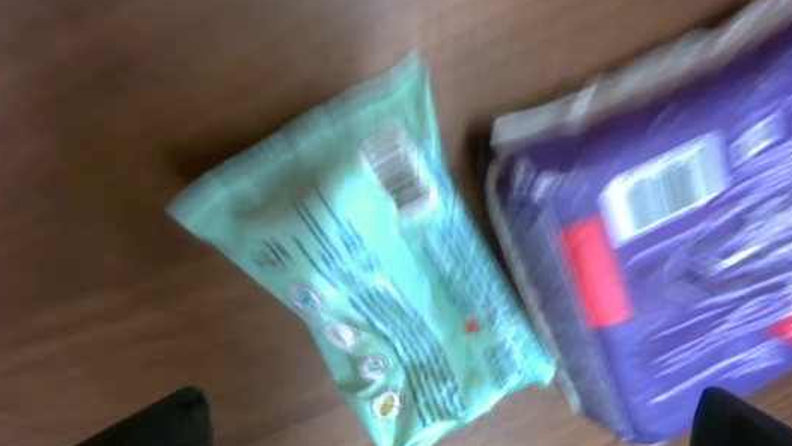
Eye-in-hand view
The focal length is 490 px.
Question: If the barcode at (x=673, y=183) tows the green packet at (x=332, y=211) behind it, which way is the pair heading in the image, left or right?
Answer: right

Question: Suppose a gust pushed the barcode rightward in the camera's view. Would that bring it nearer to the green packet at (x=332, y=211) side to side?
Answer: no

